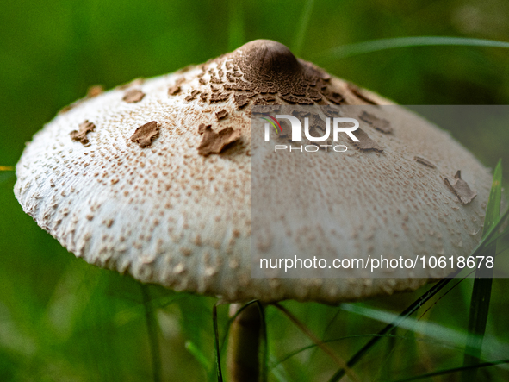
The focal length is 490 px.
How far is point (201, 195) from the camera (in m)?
0.136
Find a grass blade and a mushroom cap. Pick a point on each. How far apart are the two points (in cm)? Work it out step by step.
Grass blade: at (482, 283), depth ≈ 15.5 cm
Mushroom cap: at (201, 181), depth ≈ 13.9 cm
Difference in the image plane ≈ 9.2 cm
Depth difference = 15.5 − 13.9 = 1.6 cm
Total distance = √(difference in the image plane² + depth difference²) = √(9.2² + 1.6²) = 9.3 cm
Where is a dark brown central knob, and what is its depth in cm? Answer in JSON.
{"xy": [268, 61], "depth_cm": 17.7}
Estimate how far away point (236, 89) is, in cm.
16.9
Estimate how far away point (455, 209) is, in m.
0.153
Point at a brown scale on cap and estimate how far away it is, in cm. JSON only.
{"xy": [215, 140], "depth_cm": 15.0}
